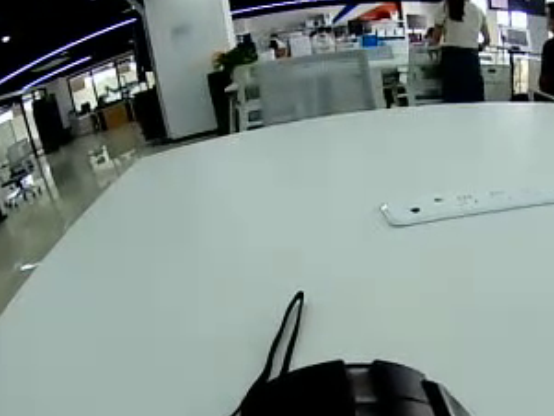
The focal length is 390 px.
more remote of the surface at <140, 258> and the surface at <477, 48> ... surface at <477, 48>
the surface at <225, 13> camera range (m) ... 4.9
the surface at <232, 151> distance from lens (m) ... 0.7
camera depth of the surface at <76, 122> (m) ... 6.0
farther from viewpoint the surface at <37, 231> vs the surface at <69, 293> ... surface at <37, 231>
